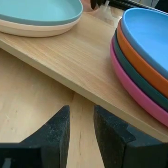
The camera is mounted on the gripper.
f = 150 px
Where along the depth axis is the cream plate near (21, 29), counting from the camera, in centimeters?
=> Estimated at 17.6 cm.
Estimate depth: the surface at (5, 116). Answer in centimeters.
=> Its depth is about 15.7 cm.
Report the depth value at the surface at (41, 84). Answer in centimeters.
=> That's 20.5 cm.
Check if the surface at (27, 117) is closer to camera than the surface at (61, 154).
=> no
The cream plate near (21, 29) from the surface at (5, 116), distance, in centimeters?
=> It's about 10.5 cm.
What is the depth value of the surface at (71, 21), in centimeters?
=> 20.8 cm from the camera.
